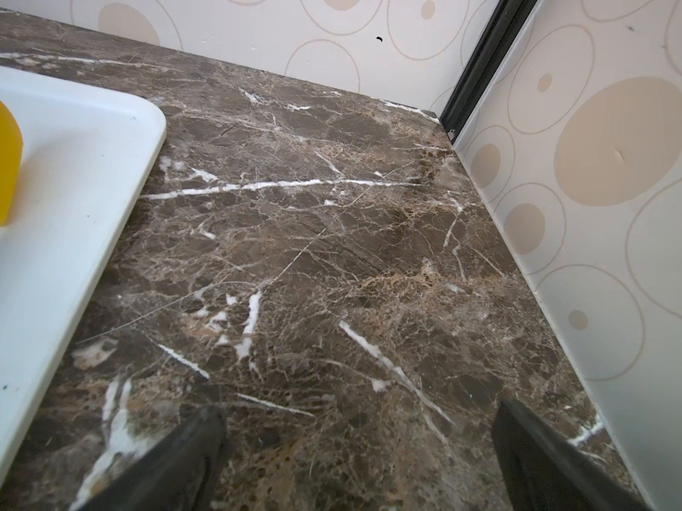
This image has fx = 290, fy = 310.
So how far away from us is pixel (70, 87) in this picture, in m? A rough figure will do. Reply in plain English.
The range from the camera to pixel (70, 87) is 0.23 metres.
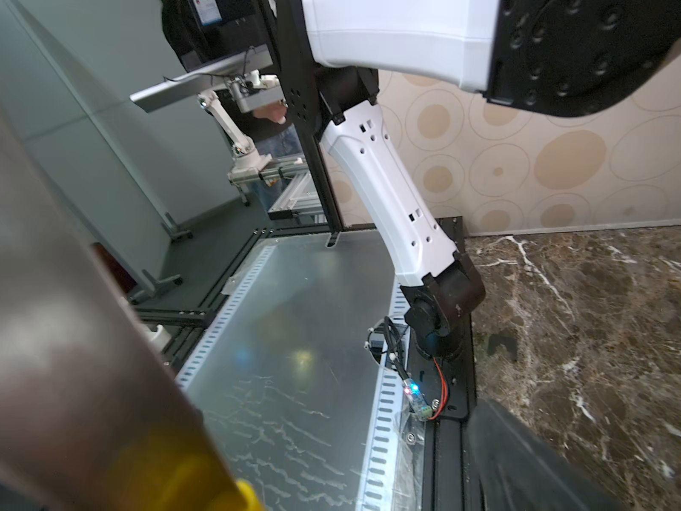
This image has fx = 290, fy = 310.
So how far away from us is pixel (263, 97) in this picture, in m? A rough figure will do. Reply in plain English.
The range from the camera to pixel (263, 97) is 0.72 metres.
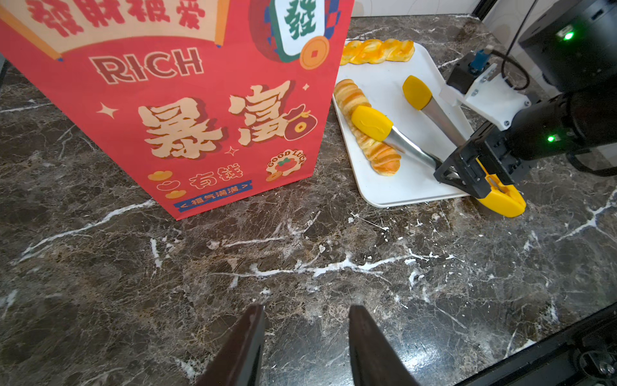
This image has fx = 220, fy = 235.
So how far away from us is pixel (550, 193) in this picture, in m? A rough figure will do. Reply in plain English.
The range from the camera to pixel (550, 193) is 0.41 metres.
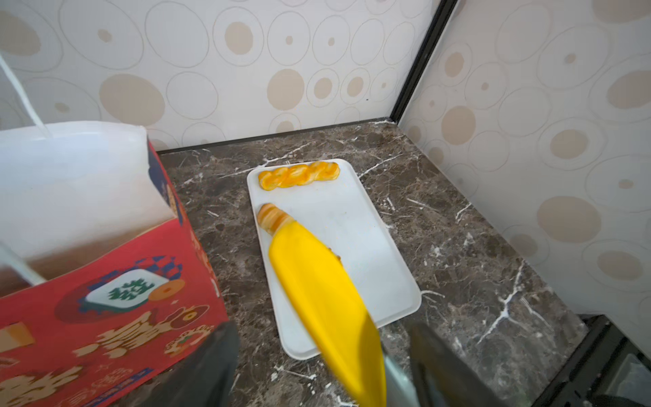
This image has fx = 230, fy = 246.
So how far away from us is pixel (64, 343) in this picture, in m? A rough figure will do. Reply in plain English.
The range from the camera to pixel (64, 343) is 0.16 metres.
